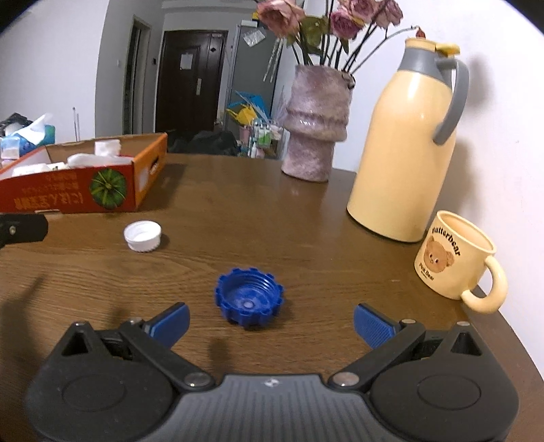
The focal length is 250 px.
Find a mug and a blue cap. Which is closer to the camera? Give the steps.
Mug: pixel (454, 255), depth ≈ 23.0 cm
Blue cap: pixel (250, 298), depth ≈ 20.3 cm
Comparison: 20.3 < 23.0
Closer: blue cap
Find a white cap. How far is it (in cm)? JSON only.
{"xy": [142, 235], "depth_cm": 24.2}
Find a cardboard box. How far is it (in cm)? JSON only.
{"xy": [78, 190], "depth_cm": 26.6}
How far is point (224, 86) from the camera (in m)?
3.868
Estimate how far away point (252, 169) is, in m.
0.527
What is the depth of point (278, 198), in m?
0.414
